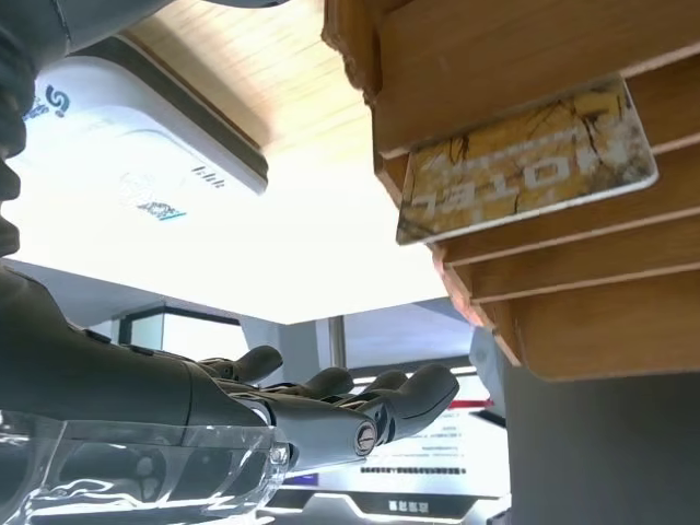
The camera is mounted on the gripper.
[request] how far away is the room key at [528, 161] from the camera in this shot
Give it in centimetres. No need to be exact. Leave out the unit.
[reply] 10
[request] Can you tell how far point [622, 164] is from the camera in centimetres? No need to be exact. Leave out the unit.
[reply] 9
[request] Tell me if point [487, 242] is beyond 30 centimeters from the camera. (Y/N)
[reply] N.
